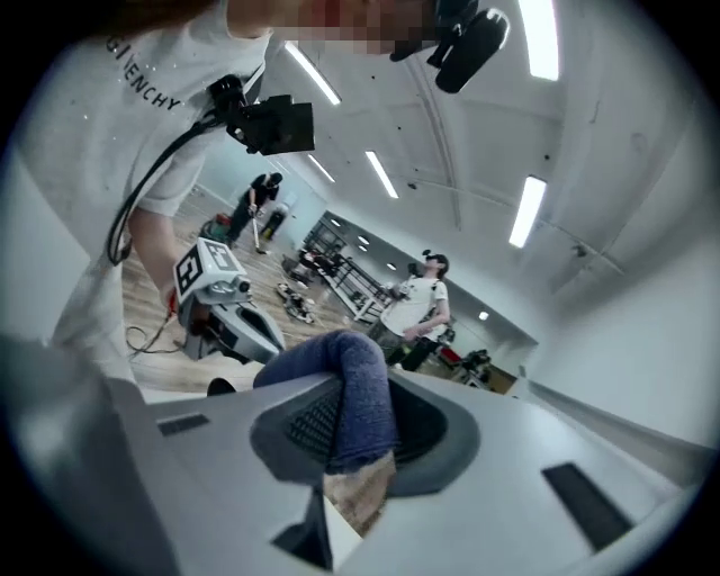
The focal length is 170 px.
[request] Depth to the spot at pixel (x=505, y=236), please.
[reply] 277 centimeters
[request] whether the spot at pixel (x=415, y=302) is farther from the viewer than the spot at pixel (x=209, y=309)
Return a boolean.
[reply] true
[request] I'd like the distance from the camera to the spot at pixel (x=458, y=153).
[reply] 216 centimeters
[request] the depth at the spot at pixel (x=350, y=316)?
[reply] 440 centimeters
